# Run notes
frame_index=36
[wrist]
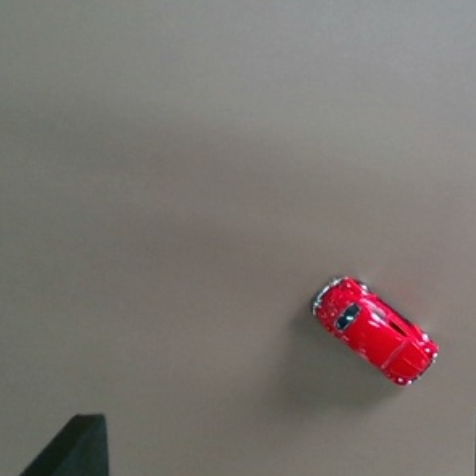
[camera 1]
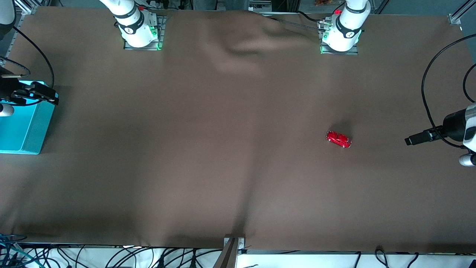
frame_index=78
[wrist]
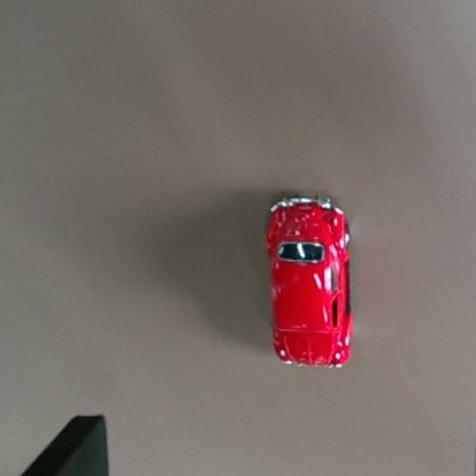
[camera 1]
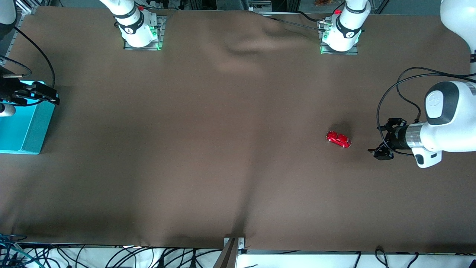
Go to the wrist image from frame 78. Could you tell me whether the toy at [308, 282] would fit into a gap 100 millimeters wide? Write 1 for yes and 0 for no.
1
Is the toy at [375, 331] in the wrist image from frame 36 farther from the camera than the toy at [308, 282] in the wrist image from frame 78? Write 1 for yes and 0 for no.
1
